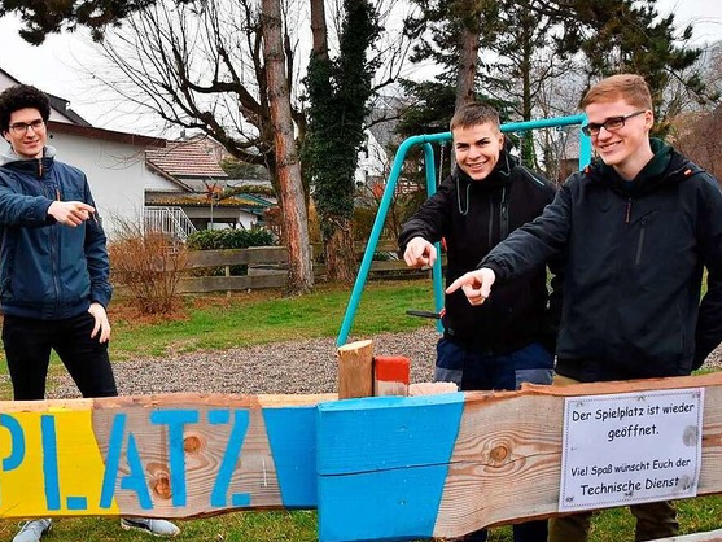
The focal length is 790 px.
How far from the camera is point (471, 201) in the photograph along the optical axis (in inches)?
107

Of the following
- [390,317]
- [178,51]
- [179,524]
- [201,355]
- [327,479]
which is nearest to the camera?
[327,479]

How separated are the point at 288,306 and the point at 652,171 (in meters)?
12.0

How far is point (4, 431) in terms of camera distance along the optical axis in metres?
1.64

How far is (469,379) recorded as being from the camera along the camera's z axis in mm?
2725

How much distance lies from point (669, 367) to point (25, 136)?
243cm

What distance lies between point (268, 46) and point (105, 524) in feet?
41.7

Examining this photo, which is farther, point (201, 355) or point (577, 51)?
point (577, 51)

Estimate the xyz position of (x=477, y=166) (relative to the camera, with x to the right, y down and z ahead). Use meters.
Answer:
(0.39, -0.35, 2.64)

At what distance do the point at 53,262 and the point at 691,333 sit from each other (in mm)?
2303

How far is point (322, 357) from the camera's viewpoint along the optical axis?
29.1 ft

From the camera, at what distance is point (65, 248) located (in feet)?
10.2

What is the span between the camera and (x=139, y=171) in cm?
2503

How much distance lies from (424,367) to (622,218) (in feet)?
19.5

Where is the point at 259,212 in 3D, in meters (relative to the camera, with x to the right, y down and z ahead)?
(-4.57, -2.67, 35.78)

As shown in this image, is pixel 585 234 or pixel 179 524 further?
pixel 179 524

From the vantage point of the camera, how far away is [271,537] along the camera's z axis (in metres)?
3.47

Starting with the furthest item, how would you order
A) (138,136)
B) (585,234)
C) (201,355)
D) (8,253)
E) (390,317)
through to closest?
(138,136)
(390,317)
(201,355)
(8,253)
(585,234)

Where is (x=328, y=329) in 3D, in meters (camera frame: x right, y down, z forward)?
(-0.45, 0.82, 10.97)

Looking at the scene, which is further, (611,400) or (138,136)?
(138,136)

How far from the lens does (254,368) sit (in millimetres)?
8270

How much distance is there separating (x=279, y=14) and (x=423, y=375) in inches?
389

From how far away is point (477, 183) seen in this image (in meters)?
2.69
